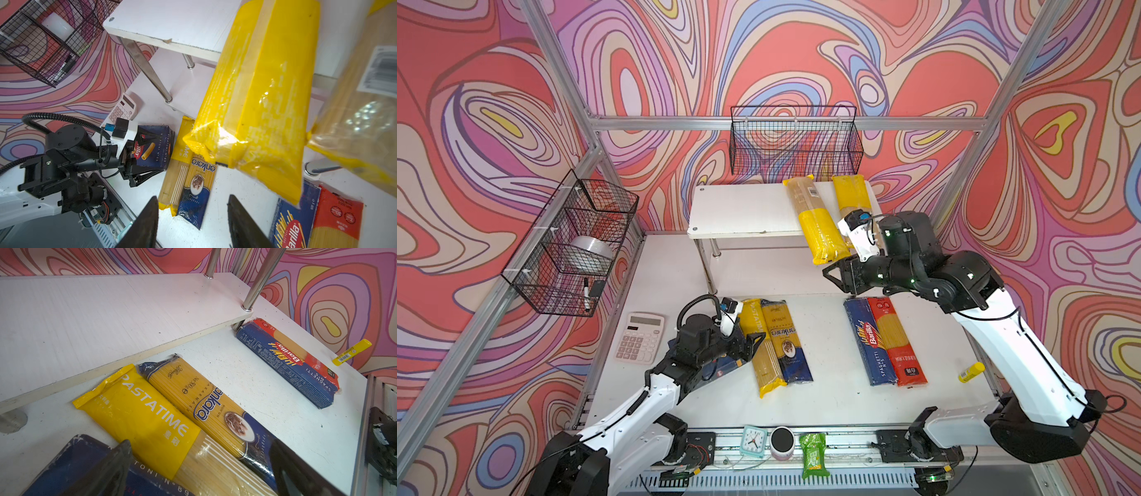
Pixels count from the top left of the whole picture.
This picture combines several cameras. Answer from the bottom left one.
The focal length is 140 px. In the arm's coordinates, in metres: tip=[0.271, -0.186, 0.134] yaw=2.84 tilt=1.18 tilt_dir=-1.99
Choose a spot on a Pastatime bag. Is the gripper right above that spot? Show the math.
Pastatime bag: at (146, 411)
Spot straight below the gripper: (176, 468)
Offset right in the picture ≈ -0.048 m
Offset up in the picture ≈ 0.060 m
Picture right, in the arm's axes = (cos(yaw), sin(yaw)) = (cos(2.84), sin(2.84)) = (-0.955, 0.297)
Picture up, in the arm's axes = (-sin(yaw), cos(yaw)) = (-0.297, -0.955)
Move = offset right × picture right + offset up × picture up = -0.048 × (-0.955, 0.297) + 0.060 × (-0.297, -0.955) = (0.028, -0.072) m
Target = tip + move = (0.271, -0.186) + (0.028, -0.072) = (0.299, -0.258) m
Length of the move = √(0.028² + (-0.072)²) = 0.077 m
Lined up (within 0.02 m)? 0.077 ≥ 0.02, so no
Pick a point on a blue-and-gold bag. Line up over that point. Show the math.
Blue-and-gold bag: at (214, 406)
Spot straight below the gripper: (176, 468)
Offset right in the picture ≈ 0.056 m
Offset up in the picture ≈ 0.081 m
Picture right, in the arm's axes = (cos(yaw), sin(yaw)) = (cos(2.84), sin(2.84)) = (-0.955, 0.297)
Picture up, in the arm's axes = (-sin(yaw), cos(yaw)) = (-0.297, -0.955)
Move = offset right × picture right + offset up × picture up = 0.056 × (-0.955, 0.297) + 0.081 × (-0.297, -0.955) = (-0.078, -0.061) m
Target = tip + move = (0.271, -0.186) + (-0.078, -0.061) = (0.193, -0.247) m
Length of the move = √((-0.078)² + (-0.061)²) = 0.099 m
Lined up before moving (within 0.02 m)? 0.099 ≥ 0.02, so no
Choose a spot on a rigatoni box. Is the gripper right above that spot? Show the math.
Rigatoni box: at (71, 458)
Spot straight below the gripper: (176, 468)
Offset right in the picture ≈ -0.093 m
Offset up in the picture ≈ 0.000 m
Picture right, in the arm's axes = (cos(yaw), sin(yaw)) = (cos(2.84), sin(2.84)) = (-0.955, 0.297)
Picture up, in the arm's axes = (-sin(yaw), cos(yaw)) = (-0.297, -0.955)
Move = offset right × picture right + offset up × picture up = -0.093 × (-0.955, 0.297) + 0.000 × (-0.297, -0.955) = (0.089, -0.028) m
Target = tip + move = (0.271, -0.186) + (0.089, -0.028) = (0.360, -0.214) m
Length of the move = √(0.089² + (-0.028)²) = 0.093 m
Lined up (within 0.02 m)? 0.093 ≥ 0.02, so no
